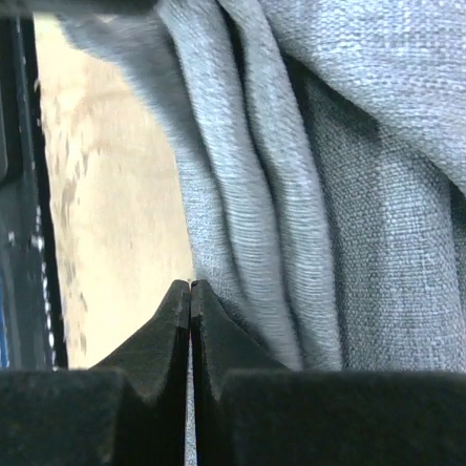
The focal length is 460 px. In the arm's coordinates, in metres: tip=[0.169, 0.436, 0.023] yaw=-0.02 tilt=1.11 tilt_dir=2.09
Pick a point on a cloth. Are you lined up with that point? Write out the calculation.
Cloth: at (380, 68)
Spot straight below the gripper: (211, 285)
Offset right in the image ~ 0.070 m
Offset up in the image ~ 0.049 m
Image right, in the arm's axes = (cos(yaw), sin(yaw)) = (cos(-0.02), sin(-0.02)) = (1.000, -0.020)
Image up, in the arm's axes = (-sin(yaw), cos(yaw)) = (0.020, 1.000)
Move = offset right * image right + offset up * image up = 0.070 * (1.000, -0.020) + 0.049 * (0.020, 1.000) = (0.071, 0.048) m
Target = tip + move = (0.169, 0.436) + (0.071, 0.048) = (0.240, 0.484) m
Distance to move = sqrt(0.071**2 + 0.048**2) = 0.086 m
Lined up (within 0.02 m)? 0.086 >= 0.02, so no
